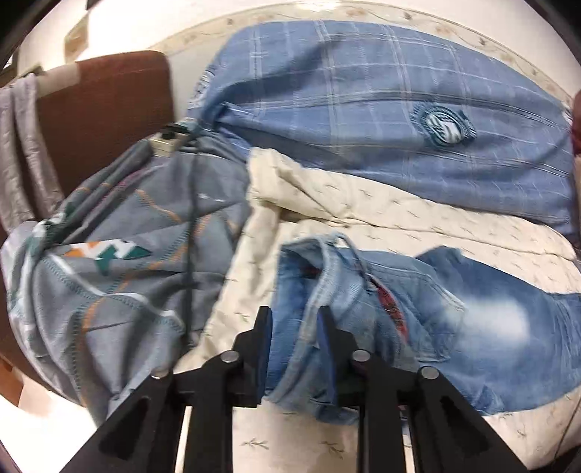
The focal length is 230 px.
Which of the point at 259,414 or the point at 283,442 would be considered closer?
the point at 283,442

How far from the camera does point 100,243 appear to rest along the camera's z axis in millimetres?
203

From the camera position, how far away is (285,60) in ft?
1.271

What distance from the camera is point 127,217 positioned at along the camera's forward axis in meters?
0.252

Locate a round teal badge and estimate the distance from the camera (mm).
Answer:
(444, 125), 365 mm

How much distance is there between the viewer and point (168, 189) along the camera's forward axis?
32.4 cm

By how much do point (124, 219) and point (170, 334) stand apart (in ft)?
0.545

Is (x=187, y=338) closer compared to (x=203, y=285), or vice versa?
(x=187, y=338)

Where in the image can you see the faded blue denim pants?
[424,319]

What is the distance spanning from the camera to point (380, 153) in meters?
0.411

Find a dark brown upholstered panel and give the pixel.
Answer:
[105, 107]

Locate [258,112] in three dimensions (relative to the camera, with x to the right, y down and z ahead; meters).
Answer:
(-0.069, -0.268, 0.441)

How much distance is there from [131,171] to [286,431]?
1.466ft

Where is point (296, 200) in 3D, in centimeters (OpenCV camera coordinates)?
(1.0, -5.9, 37.6)

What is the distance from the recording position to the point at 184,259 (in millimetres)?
261

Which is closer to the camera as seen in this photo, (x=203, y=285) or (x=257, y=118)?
(x=203, y=285)

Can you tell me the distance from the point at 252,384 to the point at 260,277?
0.795ft

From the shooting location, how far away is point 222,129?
0.467m

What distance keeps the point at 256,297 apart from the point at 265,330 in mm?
182

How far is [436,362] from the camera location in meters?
0.173
